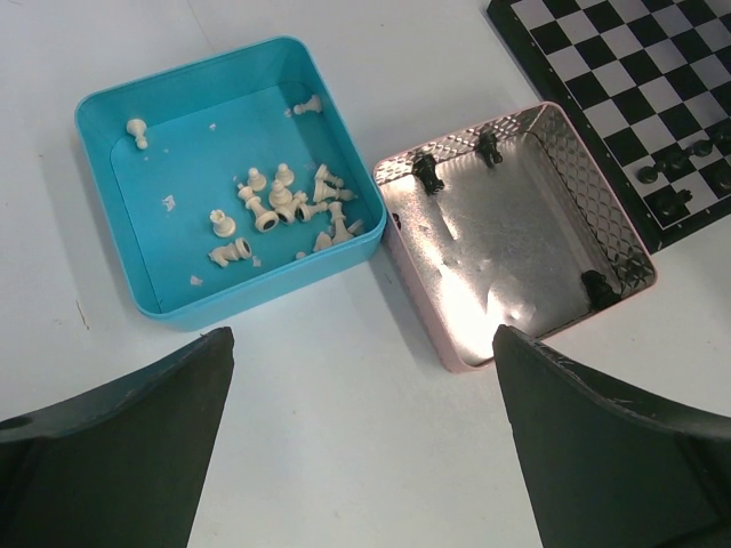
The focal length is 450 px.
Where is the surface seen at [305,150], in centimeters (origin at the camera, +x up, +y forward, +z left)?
(11.0, 38.6, 5.5)

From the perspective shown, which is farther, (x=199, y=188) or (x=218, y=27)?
(x=218, y=27)

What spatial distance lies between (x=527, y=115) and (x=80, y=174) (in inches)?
14.75

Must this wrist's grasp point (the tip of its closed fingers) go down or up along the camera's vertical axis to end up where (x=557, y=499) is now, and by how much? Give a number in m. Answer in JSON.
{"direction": "down", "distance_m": 0.033}

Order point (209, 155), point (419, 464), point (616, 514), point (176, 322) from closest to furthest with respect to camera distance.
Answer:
1. point (616, 514)
2. point (176, 322)
3. point (419, 464)
4. point (209, 155)

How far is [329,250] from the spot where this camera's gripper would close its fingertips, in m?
0.163

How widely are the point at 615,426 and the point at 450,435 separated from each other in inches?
10.81

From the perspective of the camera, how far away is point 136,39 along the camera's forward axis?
0.404 m

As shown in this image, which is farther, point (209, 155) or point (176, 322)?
point (209, 155)

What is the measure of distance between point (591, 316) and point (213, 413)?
0.307m

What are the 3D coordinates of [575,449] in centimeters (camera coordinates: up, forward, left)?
(-3.5, 9.1, -4.2)

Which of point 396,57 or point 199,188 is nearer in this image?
point 199,188

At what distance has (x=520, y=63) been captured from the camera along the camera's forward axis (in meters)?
0.423

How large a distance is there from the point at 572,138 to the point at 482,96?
0.320 ft

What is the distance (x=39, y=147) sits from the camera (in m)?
0.371

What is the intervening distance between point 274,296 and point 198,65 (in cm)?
19.0

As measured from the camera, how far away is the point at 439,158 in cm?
38.2

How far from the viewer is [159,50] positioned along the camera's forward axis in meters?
0.403

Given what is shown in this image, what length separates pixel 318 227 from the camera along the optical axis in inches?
14.45

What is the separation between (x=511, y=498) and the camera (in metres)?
0.325

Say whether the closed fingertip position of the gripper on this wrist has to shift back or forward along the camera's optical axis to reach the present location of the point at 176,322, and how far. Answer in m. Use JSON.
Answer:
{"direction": "forward", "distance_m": 0.153}

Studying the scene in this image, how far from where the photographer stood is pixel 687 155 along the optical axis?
1.281 feet

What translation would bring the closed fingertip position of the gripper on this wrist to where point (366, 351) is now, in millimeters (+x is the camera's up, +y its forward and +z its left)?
(-39, 197, 1)

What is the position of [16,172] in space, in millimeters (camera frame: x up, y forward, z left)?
(86, 364, 291)

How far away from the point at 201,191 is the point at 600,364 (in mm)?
354

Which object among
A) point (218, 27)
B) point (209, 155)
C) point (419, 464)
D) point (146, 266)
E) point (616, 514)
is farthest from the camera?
point (218, 27)

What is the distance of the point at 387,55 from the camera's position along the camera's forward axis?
1.371 feet
